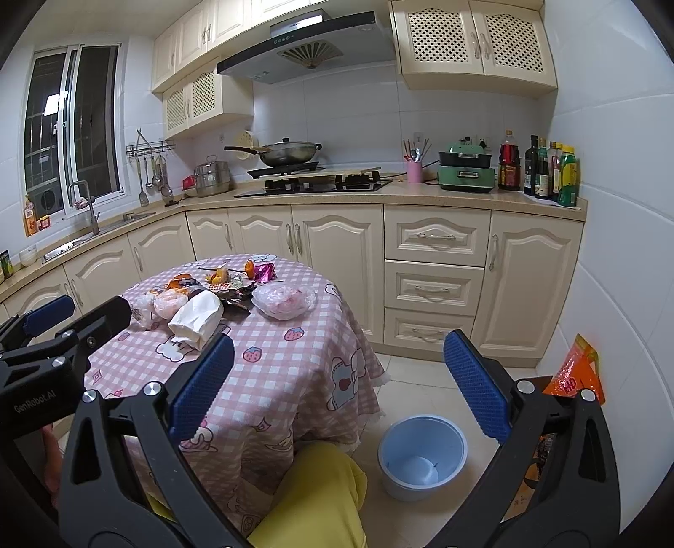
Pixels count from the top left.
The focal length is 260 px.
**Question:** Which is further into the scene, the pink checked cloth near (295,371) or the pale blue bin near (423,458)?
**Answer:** the pale blue bin

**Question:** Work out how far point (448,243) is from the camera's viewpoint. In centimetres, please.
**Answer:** 89.8 cm

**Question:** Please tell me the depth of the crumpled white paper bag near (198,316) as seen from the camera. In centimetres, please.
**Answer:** 33.5 cm

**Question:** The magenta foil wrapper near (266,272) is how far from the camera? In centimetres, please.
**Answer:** 44.5 cm

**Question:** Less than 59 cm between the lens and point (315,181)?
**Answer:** nope

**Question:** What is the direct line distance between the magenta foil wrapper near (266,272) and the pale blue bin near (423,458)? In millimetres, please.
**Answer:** 812 mm

